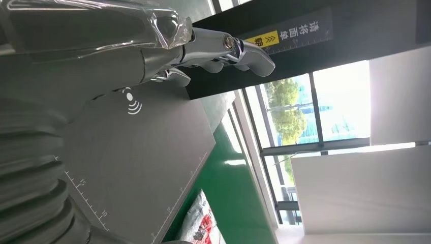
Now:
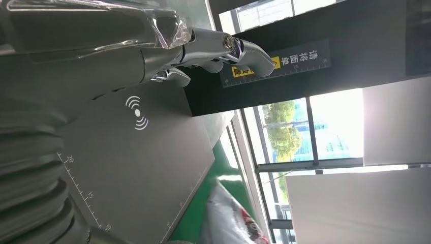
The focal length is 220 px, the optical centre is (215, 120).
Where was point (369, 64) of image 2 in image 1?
[376, 34]
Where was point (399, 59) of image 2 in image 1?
[410, 25]
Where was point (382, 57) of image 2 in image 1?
[390, 24]
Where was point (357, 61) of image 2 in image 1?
[362, 31]
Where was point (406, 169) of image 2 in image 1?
[414, 147]
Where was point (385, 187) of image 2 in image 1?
[391, 166]
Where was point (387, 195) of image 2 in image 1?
[394, 174]
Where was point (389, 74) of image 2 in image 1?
[398, 43]
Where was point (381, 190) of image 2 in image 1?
[388, 169]
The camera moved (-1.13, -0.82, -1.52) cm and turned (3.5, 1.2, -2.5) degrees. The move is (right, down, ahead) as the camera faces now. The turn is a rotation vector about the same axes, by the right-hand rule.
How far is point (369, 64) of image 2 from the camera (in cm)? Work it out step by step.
Same point in image 1: (376, 34)
Lens distortion: small
Without the rotation = (376, 34) rotated by (-3.5, -1.2, 2.5) degrees = (369, 57)
Disparity in y = 57 - 64 = -7 px, too small to triangulate
Depth ≈ 34.3 cm
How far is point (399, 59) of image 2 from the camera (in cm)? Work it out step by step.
Same point in image 1: (410, 25)
Lens distortion: small
Without the rotation = (410, 25) rotated by (-3.5, -1.2, 2.5) degrees = (401, 50)
Disparity in y = 50 - 59 = -9 px, too small to triangulate
Depth ≈ 32.8 cm
